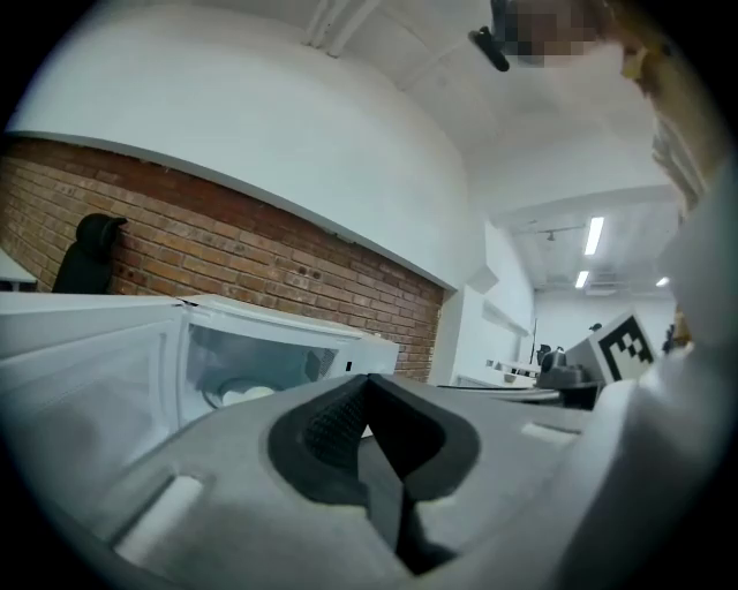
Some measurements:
3D distance between the surface at (318, 207) and the surface at (460, 406) (mm): 803
the surface at (512, 250) depth (from camera) (mm): 2051
line length the white dish at (245, 394) to the surface at (459, 240) (mm): 1663
